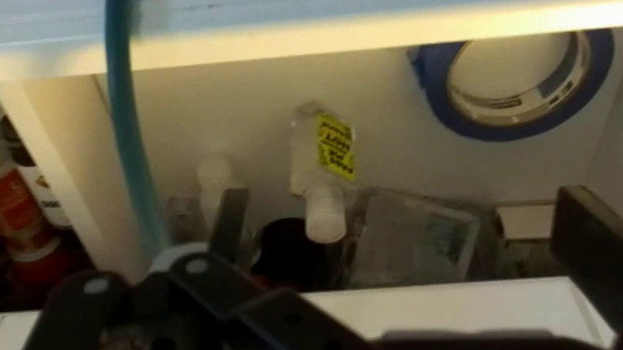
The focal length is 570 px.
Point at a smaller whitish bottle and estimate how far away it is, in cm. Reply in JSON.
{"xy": [321, 143], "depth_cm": 35.0}
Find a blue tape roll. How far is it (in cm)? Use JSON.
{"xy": [435, 57], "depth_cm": 32.1}
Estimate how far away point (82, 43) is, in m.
0.20
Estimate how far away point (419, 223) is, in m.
0.42
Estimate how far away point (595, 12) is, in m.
0.20
